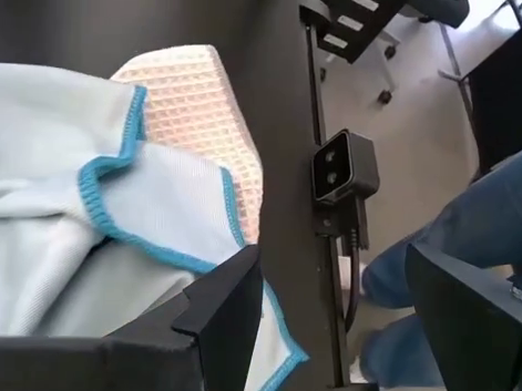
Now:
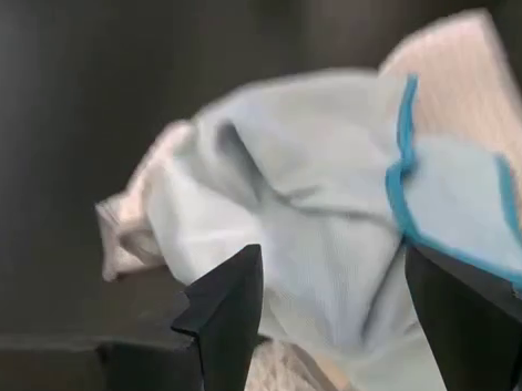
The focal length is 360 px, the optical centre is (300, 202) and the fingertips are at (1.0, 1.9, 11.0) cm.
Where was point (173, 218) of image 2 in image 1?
out of view
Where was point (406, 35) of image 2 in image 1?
[140, 54]
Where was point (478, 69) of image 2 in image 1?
[208, 92]
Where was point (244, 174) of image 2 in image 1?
out of view
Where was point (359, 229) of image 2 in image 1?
[47, 231]
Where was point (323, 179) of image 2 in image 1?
[13, 181]
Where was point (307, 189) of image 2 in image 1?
out of view
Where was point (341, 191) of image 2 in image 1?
[35, 191]
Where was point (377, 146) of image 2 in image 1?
[93, 149]
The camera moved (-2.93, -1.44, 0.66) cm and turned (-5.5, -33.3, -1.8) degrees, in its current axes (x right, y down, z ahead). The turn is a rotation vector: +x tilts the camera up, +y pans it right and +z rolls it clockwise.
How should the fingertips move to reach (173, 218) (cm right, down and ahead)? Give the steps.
Same point in image 1: out of view, so can't triangulate
Estimated depth ~ 16.3 cm
Right of the camera = (x - centre x) * depth / focal length = (173 - 300) * 16.3 / 360 = -5.8 cm
Down from the camera = (y - centre y) * depth / focal length = (218 - 202) * 16.3 / 360 = 0.7 cm
From the fingertips = (right, down, depth) - fingertips = (-5.8, 0.7, 16.3) - (1.0, 1.9, 11.0) = (-6.8, -1.2, 5.3) cm
Between the fingers? no
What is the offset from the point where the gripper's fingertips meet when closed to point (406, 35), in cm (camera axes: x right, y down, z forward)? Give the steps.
Same point in image 1: (140, 54)
Lens distortion: small
Corrected for the turn = (140, 54) rotated by (5.5, 33.3, 1.8) degrees = (362, 22)
Shift in x = 362 - 406 = -44 px
Pixels from centre = 362 - 300 = 62 px
Depth = (focal length * move right - pixels from centre * move ahead) / shift = (360 * (-2.93) - 62 * 0.66) / (-44) = (-1054.8 - 40.92) / (-44) = -1095.72 / (-44) = 24.9 cm
Right of the camera = (x - centre x) * depth / focal length = (406 - 300) * 24.9 / 360 = 7.3 cm
Down from the camera = (y - centre y) * depth / focal length = (35 - 202) * 24.9 / 360 = -11.6 cm
From the fingertips = (right, down, depth) - fingertips = (7.3, -11.6, 24.9) - (1.0, 1.9, 11.0) = (6.3, -13.5, 13.9) cm
Between the fingers? no
